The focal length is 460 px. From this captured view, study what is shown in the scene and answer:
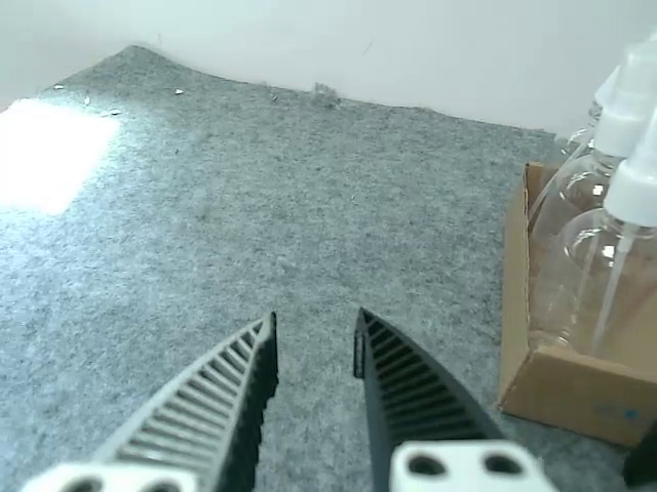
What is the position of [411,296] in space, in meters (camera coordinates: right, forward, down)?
(0.058, 0.317, 0.033)

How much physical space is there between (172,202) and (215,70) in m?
0.29

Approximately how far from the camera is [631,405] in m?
0.22

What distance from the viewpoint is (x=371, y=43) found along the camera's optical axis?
50.6 cm

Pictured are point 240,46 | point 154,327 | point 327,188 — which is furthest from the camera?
point 240,46

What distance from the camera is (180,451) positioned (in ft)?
0.26

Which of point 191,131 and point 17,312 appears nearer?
point 17,312

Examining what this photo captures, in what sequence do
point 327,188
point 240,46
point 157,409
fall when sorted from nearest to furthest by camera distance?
point 157,409, point 327,188, point 240,46

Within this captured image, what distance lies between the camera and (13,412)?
0.818 ft

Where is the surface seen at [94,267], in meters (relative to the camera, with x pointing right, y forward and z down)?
(-0.162, 0.324, 0.012)

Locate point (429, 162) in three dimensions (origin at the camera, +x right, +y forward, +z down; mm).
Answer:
(95, 429, -81)

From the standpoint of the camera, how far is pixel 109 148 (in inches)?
16.81

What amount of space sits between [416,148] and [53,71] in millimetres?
572

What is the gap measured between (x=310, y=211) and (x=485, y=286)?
143 millimetres

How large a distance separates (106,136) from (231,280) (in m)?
0.23

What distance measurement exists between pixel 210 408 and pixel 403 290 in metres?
0.24

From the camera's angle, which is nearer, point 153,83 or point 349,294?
point 349,294

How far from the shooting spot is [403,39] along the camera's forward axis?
49.1 centimetres

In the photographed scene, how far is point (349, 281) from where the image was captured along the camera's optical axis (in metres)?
0.32

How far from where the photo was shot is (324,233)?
35.1cm

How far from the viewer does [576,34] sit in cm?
42.9

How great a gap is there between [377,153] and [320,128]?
6.6cm
